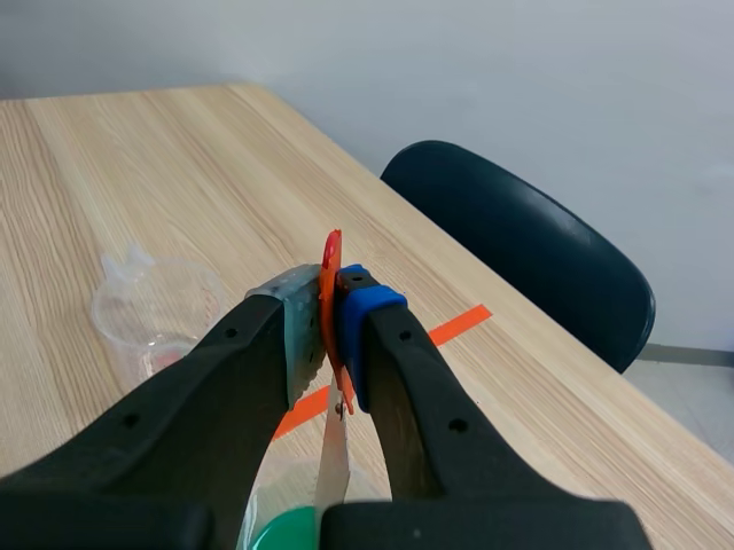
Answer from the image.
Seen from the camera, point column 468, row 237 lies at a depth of 64.8 cm.
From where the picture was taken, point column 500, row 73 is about 89.0 cm away.
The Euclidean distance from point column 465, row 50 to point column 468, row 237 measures 43.3 cm.
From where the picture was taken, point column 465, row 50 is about 85.8 cm away.
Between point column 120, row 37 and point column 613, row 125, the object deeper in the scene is point column 613, row 125.
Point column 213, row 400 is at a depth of 7.5 cm.
